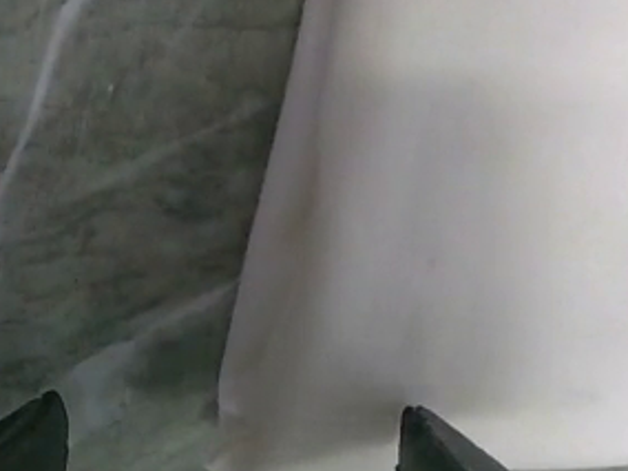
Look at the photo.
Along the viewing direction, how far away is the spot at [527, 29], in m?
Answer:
~0.139 meters.
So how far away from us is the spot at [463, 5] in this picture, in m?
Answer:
~0.134 meters.
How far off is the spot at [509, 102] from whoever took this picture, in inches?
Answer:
~5.6 inches.
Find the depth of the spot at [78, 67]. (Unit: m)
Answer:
~0.125 meters.
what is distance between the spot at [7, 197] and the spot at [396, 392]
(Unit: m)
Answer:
~0.075 meters.
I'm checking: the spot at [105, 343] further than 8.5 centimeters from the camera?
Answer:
Yes.
